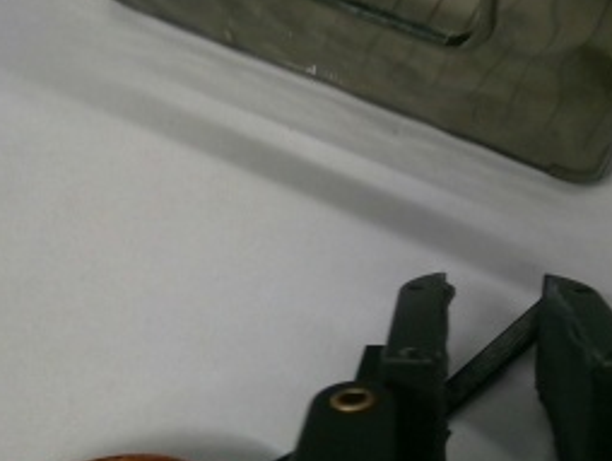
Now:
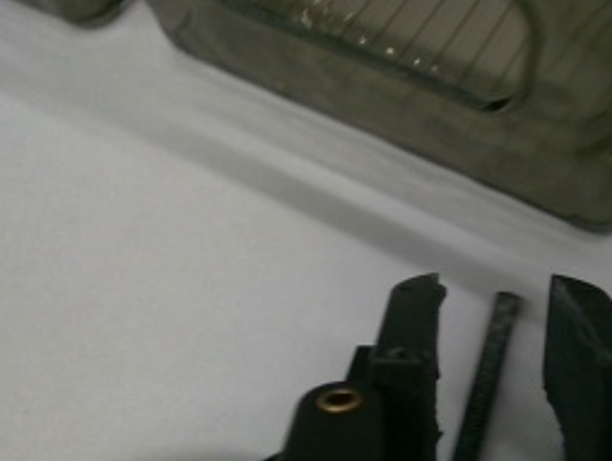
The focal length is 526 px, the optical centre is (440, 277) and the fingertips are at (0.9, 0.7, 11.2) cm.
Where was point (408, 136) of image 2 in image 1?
[369, 85]
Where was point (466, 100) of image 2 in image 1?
[430, 38]
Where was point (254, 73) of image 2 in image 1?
[196, 22]
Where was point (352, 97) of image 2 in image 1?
[307, 45]
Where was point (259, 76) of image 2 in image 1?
[202, 24]
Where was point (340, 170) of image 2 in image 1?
[298, 126]
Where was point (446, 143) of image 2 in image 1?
[411, 91]
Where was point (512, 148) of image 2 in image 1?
[484, 93]
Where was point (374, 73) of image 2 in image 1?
[330, 14]
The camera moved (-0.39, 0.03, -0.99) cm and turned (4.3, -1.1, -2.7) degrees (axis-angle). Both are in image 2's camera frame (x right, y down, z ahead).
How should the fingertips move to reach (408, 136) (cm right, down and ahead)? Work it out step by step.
In image 1: (369, 85)
Lens distortion: small
Corrected for the turn = (369, 85) rotated by (-4.3, 1.1, 2.7) degrees = (389, 126)
Parallax in x = 389 - 408 = -19 px
Pixels from centre = 389 - 440 = -51 px
Depth = (focal length · move right - pixels from centre · move ahead) / parallax = (526 · (-0.39) - (-51) · (-0.99)) / (-19) = (-205.14 - 50.49) / (-19) = -255.63 / (-19) = 13.5 cm
Right of the camera = (x - centre x) · depth / focal length = (408 - 440) · 13.5 / 526 = -0.8 cm
Down from the camera = (y - centre y) · depth / focal length = (136 - 277) · 13.5 / 526 = -3.6 cm
Offset = (right, down, depth) - fingertips = (-0.8, -3.6, 13.5) - (0.9, 0.7, 11.2) = (-1.7, -4.3, 2.3) cm
Would the fingertips close on that exact spot? no
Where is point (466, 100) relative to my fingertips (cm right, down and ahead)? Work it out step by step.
In image 1: (430, 38)
Lens distortion: small
Corrected for the turn = (430, 38) rotated by (-4.3, 1.1, 2.7) degrees = (450, 84)
Parallax in x = 450 - 466 = -16 px
Pixels from centre = 450 - 440 = 10 px
Depth = (focal length · move right - pixels from centre · move ahead) / parallax = (526 · (-0.39) - 10 · (-0.99)) / (-16) = (-205.14 - (-9.9)) / (-16) = -195.24 / (-16) = 12.2 cm
Right of the camera = (x - centre x) · depth / focal length = (466 - 440) · 12.2 / 526 = 0.6 cm
Down from the camera = (y - centre y) · depth / focal length = (100 - 277) · 12.2 / 526 = -4.1 cm
Offset = (right, down, depth) - fingertips = (0.6, -4.1, 12.2) - (0.9, 0.7, 11.2) = (-0.3, -4.8, 1.0) cm
Would the fingertips close on that exact spot? no
